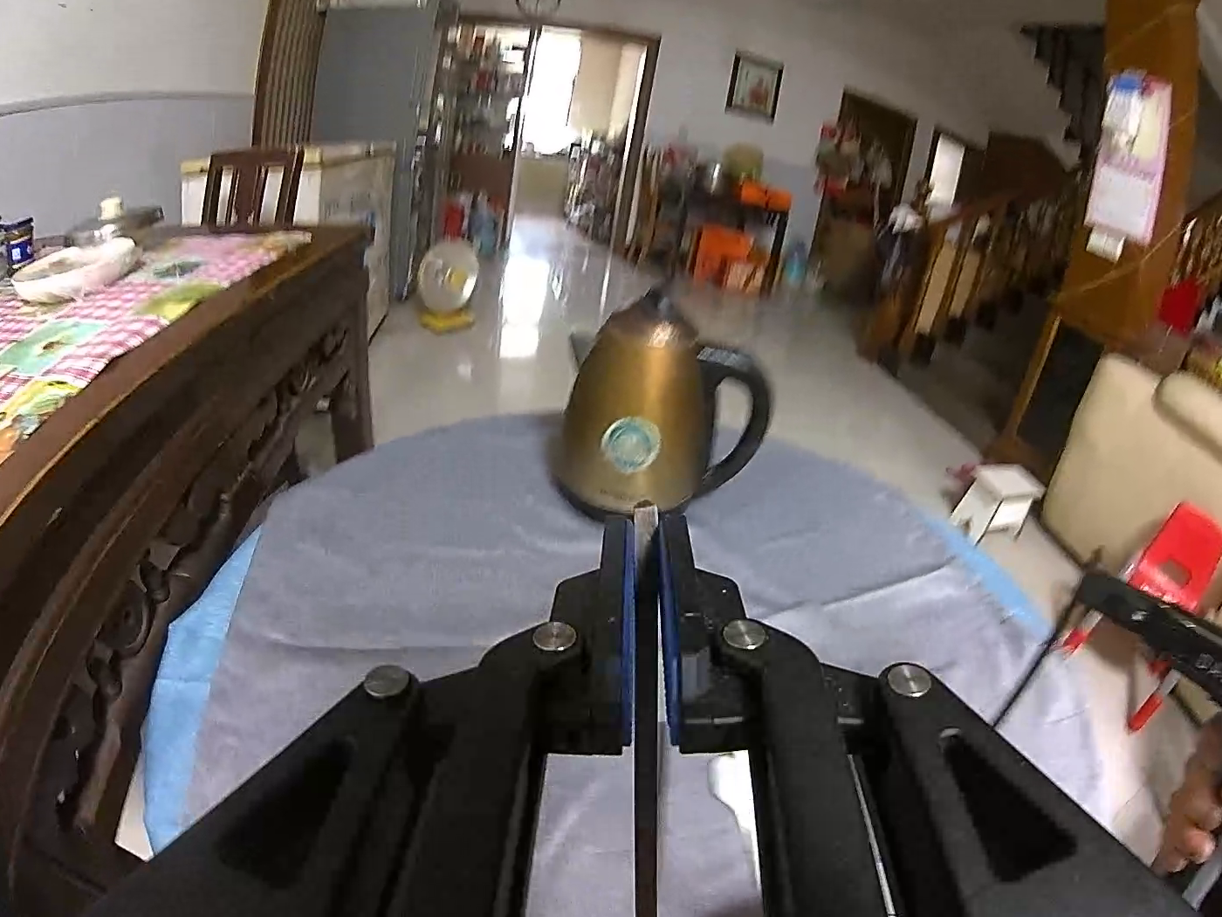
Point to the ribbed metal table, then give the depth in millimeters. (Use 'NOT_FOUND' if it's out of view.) NOT_FOUND
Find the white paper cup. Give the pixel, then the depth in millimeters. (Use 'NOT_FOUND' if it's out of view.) NOT_FOUND
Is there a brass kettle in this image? yes
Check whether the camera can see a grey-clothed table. yes
